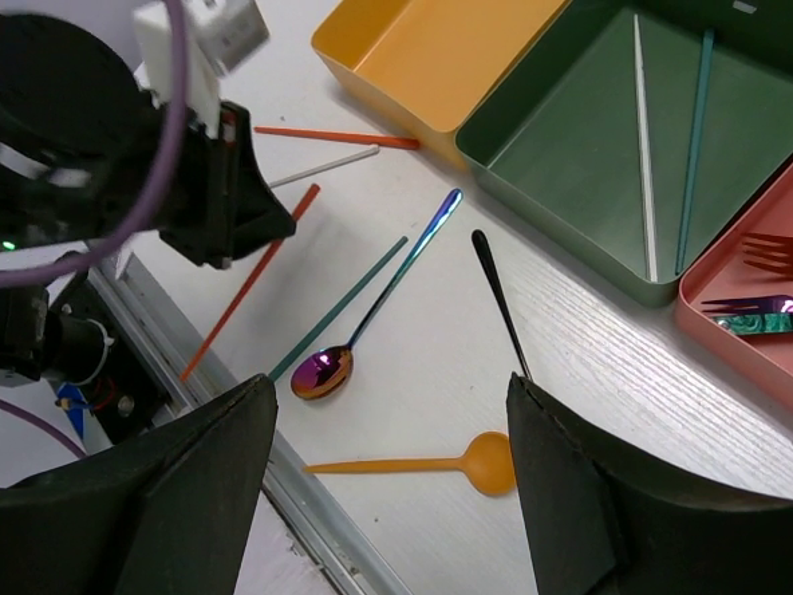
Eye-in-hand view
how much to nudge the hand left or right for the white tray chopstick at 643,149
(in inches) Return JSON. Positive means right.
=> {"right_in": 6.8}
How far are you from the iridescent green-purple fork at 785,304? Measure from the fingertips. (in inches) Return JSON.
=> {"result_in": 11.5}
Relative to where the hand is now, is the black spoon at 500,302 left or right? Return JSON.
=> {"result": "right"}
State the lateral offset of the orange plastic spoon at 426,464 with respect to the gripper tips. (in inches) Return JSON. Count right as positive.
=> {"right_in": 0.6}
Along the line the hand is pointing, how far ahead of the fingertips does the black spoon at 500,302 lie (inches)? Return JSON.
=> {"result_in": 7.1}
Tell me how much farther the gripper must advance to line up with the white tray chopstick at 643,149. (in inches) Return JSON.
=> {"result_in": 10.2}
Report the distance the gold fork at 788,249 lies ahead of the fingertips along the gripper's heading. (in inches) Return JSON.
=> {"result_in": 6.4}
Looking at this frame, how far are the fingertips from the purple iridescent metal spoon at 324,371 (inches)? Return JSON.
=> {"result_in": 10.3}
